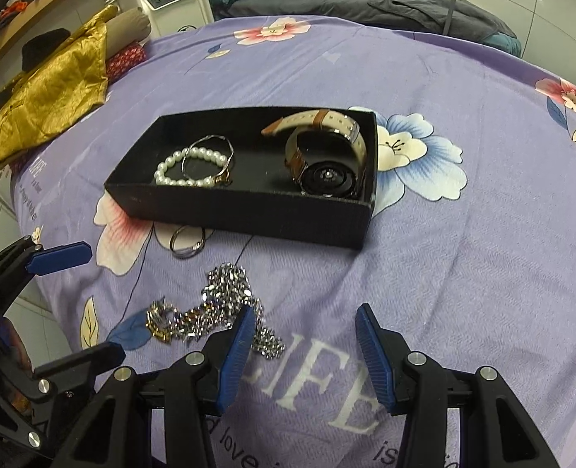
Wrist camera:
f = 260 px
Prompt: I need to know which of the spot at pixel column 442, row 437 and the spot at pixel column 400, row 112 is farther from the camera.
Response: The spot at pixel column 400, row 112.

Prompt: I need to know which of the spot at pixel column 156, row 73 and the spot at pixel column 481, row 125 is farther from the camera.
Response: The spot at pixel column 156, row 73.

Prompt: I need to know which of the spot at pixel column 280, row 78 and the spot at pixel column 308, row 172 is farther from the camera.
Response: The spot at pixel column 280, row 78.

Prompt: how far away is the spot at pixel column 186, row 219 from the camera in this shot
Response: Approximately 6.9 in.

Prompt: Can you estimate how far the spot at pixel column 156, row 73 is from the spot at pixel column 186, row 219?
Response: Approximately 17.5 in.

